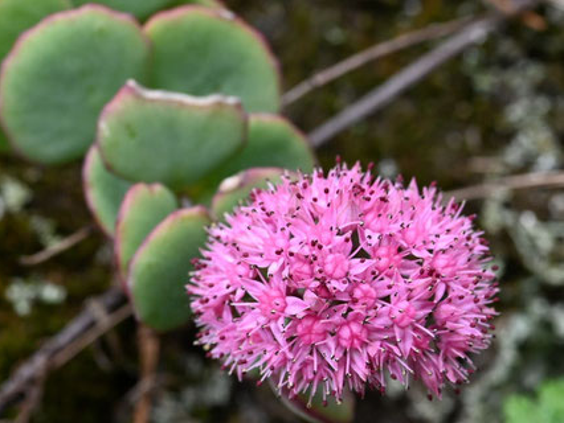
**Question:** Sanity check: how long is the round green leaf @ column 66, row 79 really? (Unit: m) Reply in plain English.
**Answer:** The true length of the round green leaf @ column 66, row 79, not its pixel size, is 0.026 meters.

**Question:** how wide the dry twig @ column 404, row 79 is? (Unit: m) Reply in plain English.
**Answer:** To fit around the dry twig @ column 404, row 79, the fingers should spread 0.003 meters.

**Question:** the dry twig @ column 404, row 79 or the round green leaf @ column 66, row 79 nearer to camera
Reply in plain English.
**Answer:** Between the dry twig @ column 404, row 79 and the round green leaf @ column 66, row 79, the one more in the foreground is the round green leaf.

